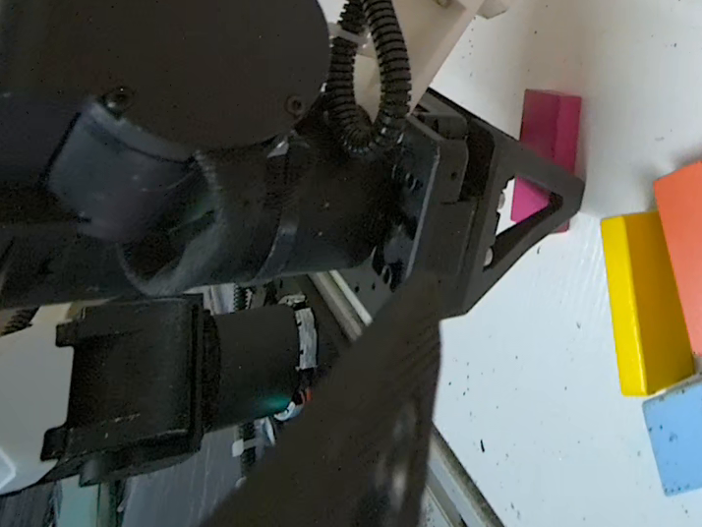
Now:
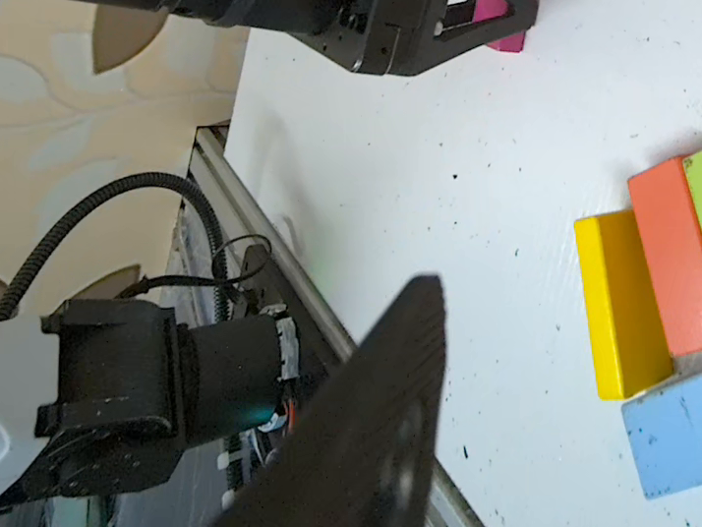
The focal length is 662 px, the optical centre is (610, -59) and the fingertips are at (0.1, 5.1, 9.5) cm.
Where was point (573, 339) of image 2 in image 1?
[594, 336]
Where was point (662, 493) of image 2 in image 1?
[681, 490]
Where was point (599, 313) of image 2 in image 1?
[623, 311]
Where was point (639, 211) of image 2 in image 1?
[664, 213]
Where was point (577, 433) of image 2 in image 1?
[596, 429]
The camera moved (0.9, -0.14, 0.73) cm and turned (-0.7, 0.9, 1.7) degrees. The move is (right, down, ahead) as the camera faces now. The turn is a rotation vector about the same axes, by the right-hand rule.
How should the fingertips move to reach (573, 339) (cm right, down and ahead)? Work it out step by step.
Match in image 1: (594, 336)
Lens distortion: small
Corrected for the turn = (594, 336) rotated by (0.7, -0.9, -1.7) degrees = (595, 326)
Disparity in x = 595 − 573 = 22 px
Pixels from centre = 595 − 610 = -15 px
Depth = (focal length × move right − pixels from centre × move ahead) ÷ disparity = (662 × 0.9 − (-15) × 0.73) ÷ 22 = (595.8 − (-10.95)) ÷ 22 = 606.75 ÷ 22 = 27.6 cm
Right of the camera ≈ -1.6 cm
Down from the camera ≈ 15.5 cm
From the fingertips = (right, down, depth) − fingertips = (-1.6, 15.5, 27.6) − (0.1, 5.1, 9.5) = (-1.7, 10.4, 18.1) cm
Between the fingers? no
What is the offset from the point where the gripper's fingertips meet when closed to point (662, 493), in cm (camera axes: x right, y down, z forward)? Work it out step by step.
Match in image 1: (681, 490)
Lens distortion: small
Corrected for the turn = (681, 490) rotated by (0.7, -0.9, -1.7) degrees = (686, 473)
Disparity in x = 686 − 662 = 24 px
Pixels from centre = 686 − 610 = 76 px
Depth = (focal length × move right − pixels from centre × move ahead) ÷ disparity = (662 × 0.9 − 76 × 0.73) ÷ 24 = (595.8 − 55.48) ÷ 24 = 540.32 ÷ 24 = 22.5 cm
Right of the camera ≈ 1.7 cm
Down from the camera ≈ 17.5 cm
From the fingertips = (right, down, depth) − fingertips = (1.7, 17.5, 22.5) − (0.1, 5.1, 9.5) = (1.6, 12.4, 13.0) cm
Between the fingers? no
